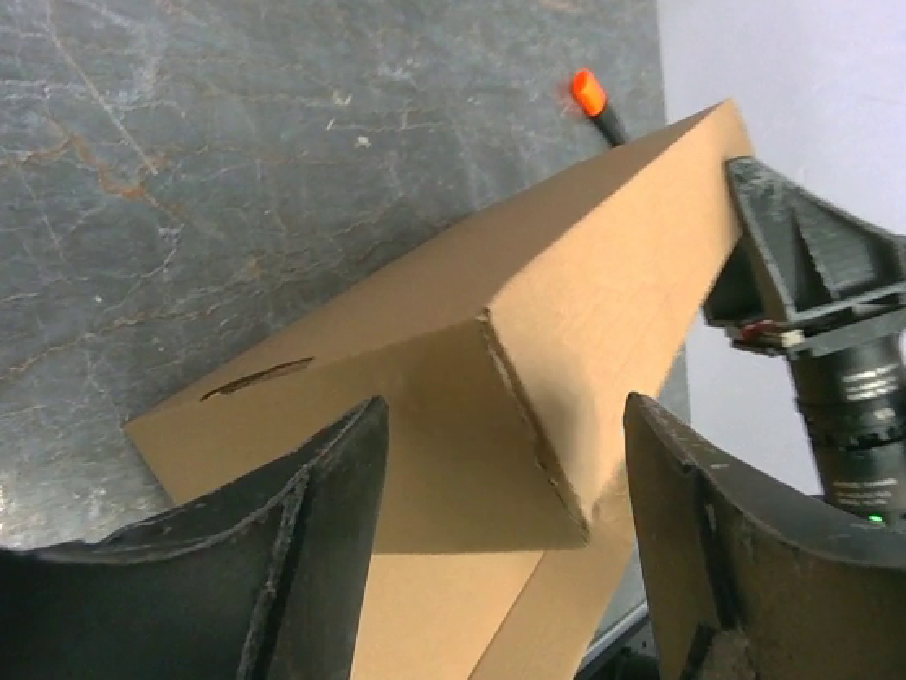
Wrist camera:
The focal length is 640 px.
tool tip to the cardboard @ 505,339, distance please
Around 2.2 cm, I'd say.

